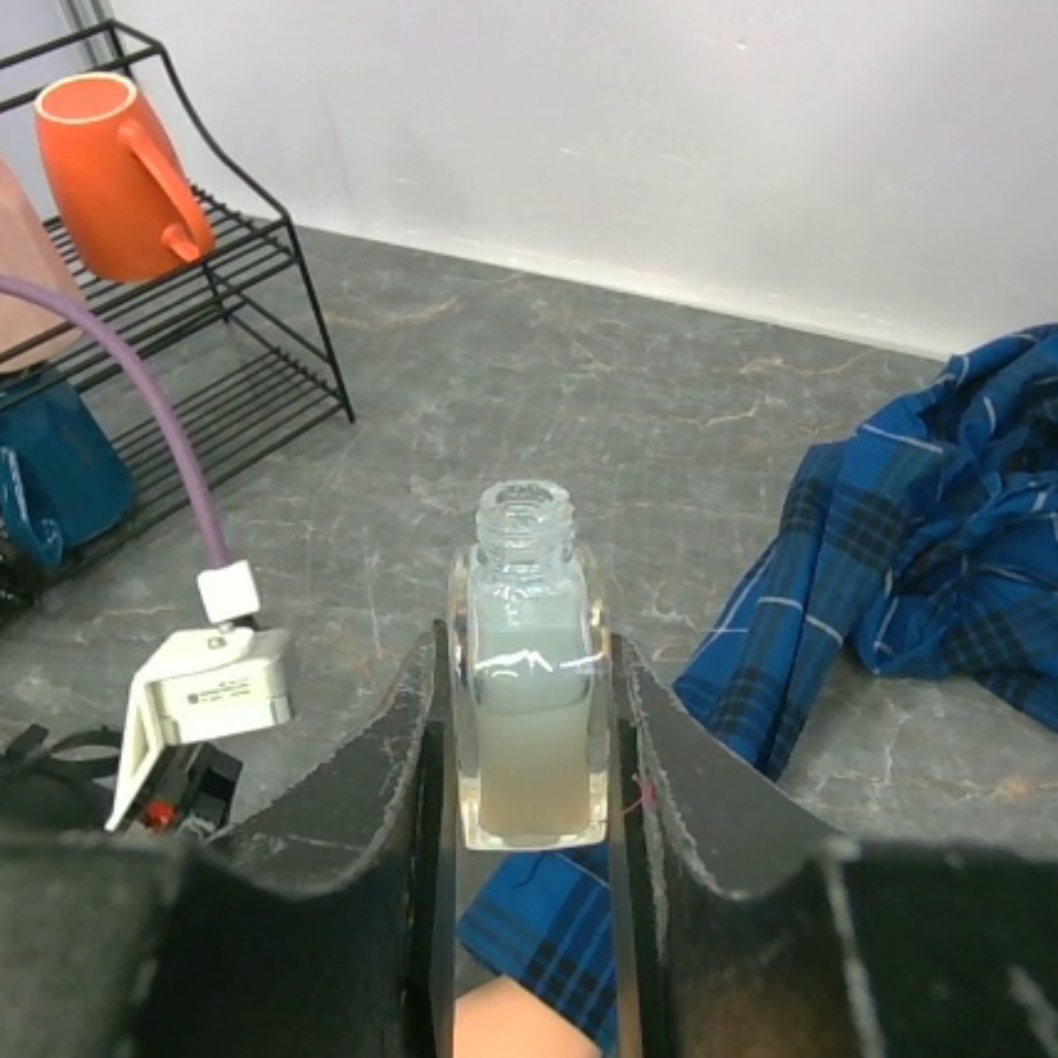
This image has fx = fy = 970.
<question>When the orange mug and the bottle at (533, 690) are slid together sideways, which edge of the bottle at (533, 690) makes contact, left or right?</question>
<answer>Left</answer>
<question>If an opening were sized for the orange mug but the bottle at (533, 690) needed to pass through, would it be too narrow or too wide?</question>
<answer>Too wide</answer>
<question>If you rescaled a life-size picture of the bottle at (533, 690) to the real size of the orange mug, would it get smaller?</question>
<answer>No</answer>
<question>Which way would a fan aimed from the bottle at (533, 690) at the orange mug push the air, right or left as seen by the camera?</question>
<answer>Left</answer>
